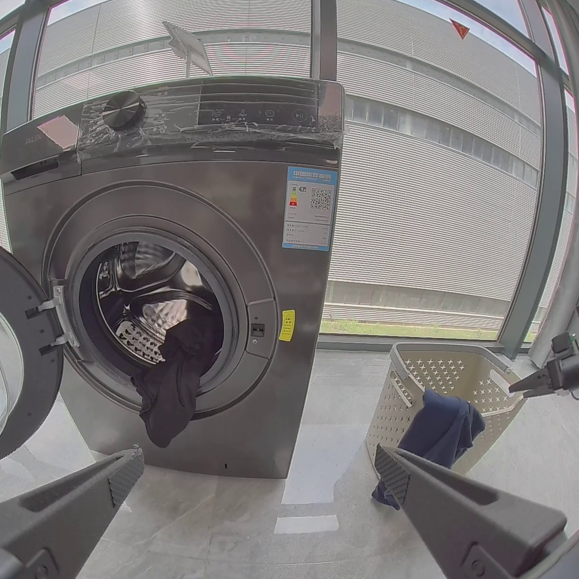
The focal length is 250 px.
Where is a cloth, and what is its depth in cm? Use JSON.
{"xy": [170, 386], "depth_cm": 45.6}
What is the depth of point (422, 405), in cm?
43.6
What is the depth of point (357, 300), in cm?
122.4
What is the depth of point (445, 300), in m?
1.209
